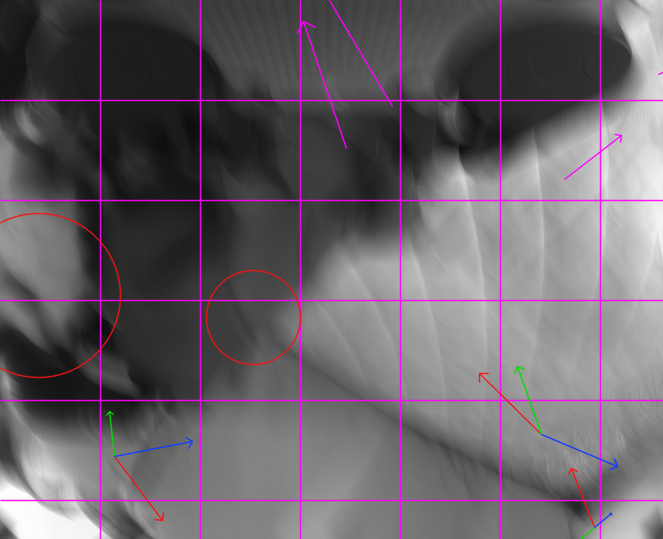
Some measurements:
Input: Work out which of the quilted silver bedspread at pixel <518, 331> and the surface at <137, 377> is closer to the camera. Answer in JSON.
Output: {"result": "surface at <137, 377>"}
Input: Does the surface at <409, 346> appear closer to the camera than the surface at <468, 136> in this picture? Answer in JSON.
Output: {"result": false}
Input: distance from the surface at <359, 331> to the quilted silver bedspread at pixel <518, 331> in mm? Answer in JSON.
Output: {"result_mm": 140}
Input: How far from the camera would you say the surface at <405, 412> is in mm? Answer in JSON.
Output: {"result_mm": 329}
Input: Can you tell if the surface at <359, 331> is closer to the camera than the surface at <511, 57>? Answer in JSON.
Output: {"result": false}
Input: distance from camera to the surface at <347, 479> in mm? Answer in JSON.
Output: {"result_mm": 262}
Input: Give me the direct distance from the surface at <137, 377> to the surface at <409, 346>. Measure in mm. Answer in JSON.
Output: {"result_mm": 221}
